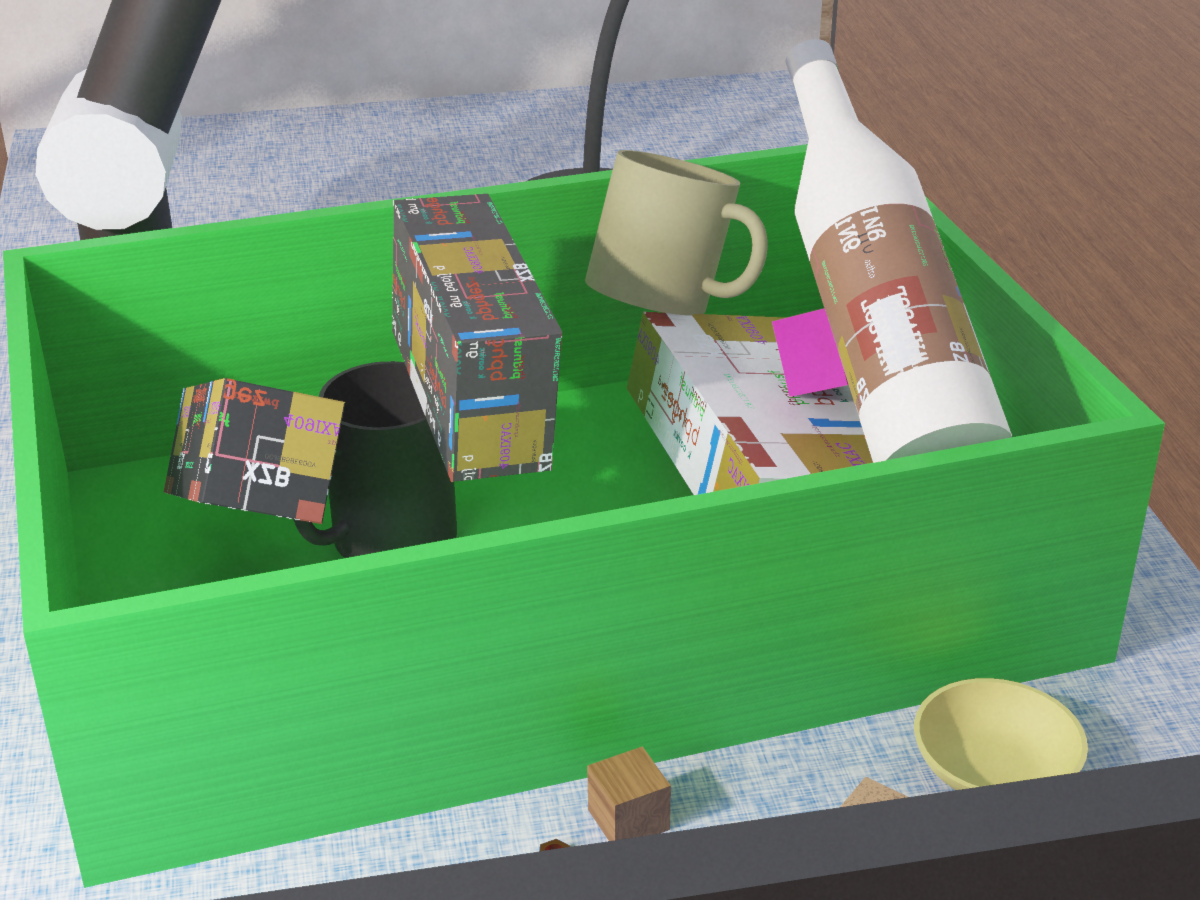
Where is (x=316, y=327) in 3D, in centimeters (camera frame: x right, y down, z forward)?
(-19.5, -8.4, 121.5)

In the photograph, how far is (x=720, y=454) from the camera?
1040mm

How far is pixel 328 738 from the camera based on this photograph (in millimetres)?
903

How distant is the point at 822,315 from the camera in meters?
1.056

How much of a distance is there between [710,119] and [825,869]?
4.562ft

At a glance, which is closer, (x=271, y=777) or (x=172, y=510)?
(x=271, y=777)

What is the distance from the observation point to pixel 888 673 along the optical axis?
100.1cm

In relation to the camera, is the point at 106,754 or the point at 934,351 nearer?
the point at 106,754

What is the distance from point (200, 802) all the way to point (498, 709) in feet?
0.522

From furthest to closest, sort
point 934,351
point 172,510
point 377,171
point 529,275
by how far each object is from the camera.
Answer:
point 377,171
point 172,510
point 529,275
point 934,351

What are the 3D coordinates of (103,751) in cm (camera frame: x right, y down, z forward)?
(-24.3, 14.8, 86.5)

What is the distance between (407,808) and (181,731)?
138 millimetres

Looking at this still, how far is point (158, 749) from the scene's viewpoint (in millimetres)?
874

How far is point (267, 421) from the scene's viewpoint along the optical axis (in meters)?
0.951

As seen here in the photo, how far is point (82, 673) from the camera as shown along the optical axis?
0.836 m

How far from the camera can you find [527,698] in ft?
3.048

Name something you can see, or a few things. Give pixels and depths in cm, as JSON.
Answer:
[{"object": "box", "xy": [474, 337], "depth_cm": 97.3}]

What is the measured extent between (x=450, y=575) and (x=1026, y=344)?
16.03 inches
